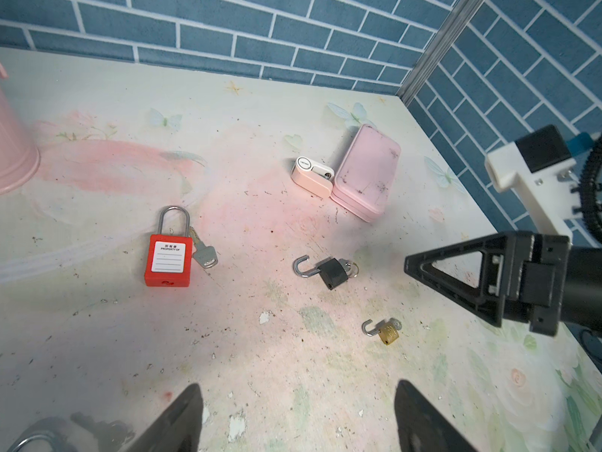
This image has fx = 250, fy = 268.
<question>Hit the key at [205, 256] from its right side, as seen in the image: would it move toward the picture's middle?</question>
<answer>no</answer>
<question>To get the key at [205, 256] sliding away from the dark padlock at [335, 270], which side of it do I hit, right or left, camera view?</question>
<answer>right</answer>
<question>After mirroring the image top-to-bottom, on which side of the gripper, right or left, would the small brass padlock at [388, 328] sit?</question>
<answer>right</answer>
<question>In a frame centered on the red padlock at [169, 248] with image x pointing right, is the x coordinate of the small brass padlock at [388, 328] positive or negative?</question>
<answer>positive</answer>
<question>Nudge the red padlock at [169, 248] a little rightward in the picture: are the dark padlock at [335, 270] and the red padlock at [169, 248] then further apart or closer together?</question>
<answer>closer together</answer>
